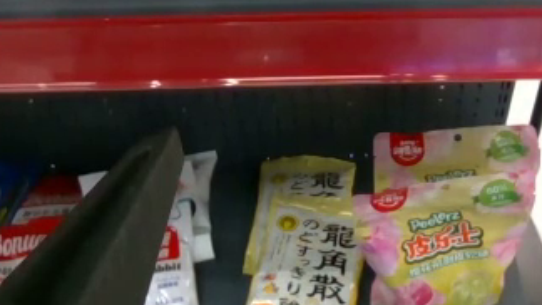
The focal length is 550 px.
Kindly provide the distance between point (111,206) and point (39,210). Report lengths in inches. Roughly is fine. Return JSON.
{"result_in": 28}
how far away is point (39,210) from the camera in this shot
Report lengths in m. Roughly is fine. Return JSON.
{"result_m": 0.75}
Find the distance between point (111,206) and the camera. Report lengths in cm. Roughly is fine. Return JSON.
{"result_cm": 10}
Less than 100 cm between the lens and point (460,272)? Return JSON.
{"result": true}
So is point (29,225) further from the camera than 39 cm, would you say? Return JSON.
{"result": true}
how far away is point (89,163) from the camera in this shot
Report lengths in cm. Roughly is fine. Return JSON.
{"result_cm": 86}
